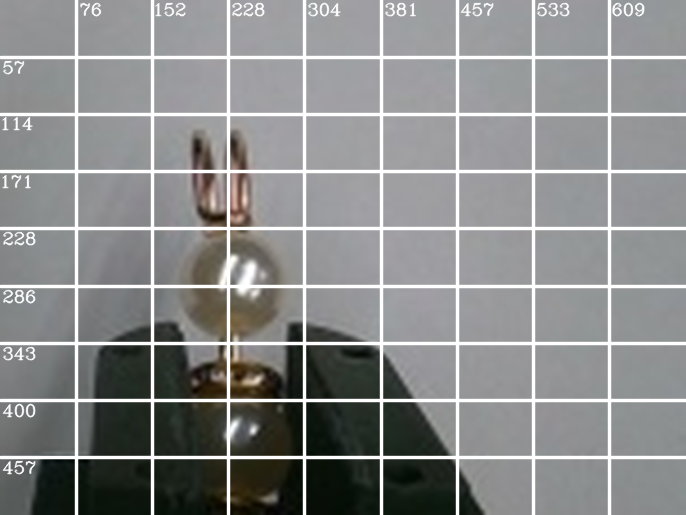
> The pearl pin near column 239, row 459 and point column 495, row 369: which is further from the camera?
point column 495, row 369
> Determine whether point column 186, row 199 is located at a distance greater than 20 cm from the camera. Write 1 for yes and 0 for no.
0
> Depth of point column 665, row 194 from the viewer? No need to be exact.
16 cm
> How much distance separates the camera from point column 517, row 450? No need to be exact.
15 cm
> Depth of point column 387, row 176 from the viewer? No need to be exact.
15 cm
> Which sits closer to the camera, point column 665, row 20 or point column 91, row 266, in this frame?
point column 91, row 266
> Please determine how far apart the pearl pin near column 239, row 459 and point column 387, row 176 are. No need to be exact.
7 cm
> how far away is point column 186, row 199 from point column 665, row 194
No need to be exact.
7 cm
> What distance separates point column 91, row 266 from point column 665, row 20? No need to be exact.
10 cm
